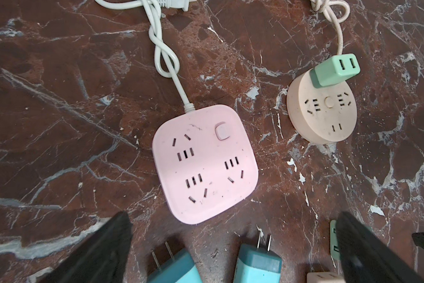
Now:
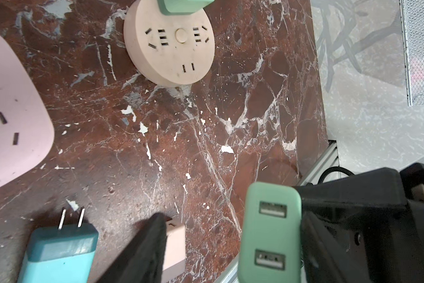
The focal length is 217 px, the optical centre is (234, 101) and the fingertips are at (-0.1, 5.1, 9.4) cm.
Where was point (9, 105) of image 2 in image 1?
[239, 153]
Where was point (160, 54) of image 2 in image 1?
[315, 118]
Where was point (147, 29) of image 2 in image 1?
[305, 100]
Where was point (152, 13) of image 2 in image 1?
[308, 88]
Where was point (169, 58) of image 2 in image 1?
[322, 120]
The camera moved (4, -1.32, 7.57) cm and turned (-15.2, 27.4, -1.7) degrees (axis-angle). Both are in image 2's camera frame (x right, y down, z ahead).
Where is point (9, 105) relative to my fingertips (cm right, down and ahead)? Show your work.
In image 1: (239, 153)
Lens distortion: small
Without the rotation = (239, 153) rotated by (15.2, -27.4, 1.7) degrees = (128, 94)
Parallax in x = 128 − 9 = 119 px
Pixels from centre = 128 − 234 = -106 px
Depth = (focal length × move right − pixels from centre × move ahead) ÷ parallax = (217 × 4 − (-106) × 7.57) ÷ 119 = (868 − (-802.42)) ÷ 119 = 1670.42 ÷ 119 = 14.0 cm
Right of the camera = (x − centre x) × depth ÷ focal length = (9 − 234) × 14.0 ÷ 217 = -14.5 cm
Down from the camera = (y − centre y) × depth ÷ focal length = (105 − 101) × 14.0 ÷ 217 = 0.3 cm
Offset = (right, down, depth) − fingertips = (-14.5, 0.3, 14.0) − (-0.1, 5.1, 9.4) = (-14.4, -4.8, 4.6) cm
Between the fingers? no
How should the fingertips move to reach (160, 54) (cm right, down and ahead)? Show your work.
In image 1: (315, 118)
Lens distortion: small
Without the rotation = (315, 118) rotated by (15.2, -27.4, 1.7) degrees = (208, 60)
Parallax in x = 208 − 160 = 48 px
Pixels from centre = 208 − 234 = -26 px
Depth = (focal length × move right − pixels from centre × move ahead) ÷ parallax = (217 × 4 − (-26) × 7.57) ÷ 48 = (868 − (-196.82)) ÷ 48 = 1064.82 ÷ 48 = 22.2 cm
Right of the camera ≈ -7.6 cm
Down from the camera ≈ -4.5 cm
Offset = (right, down, depth) − fingertips = (-7.6, -4.5, 22.2) − (-0.1, 5.1, 9.4) = (-7.5, -9.6, 12.8) cm
Between the fingers? no
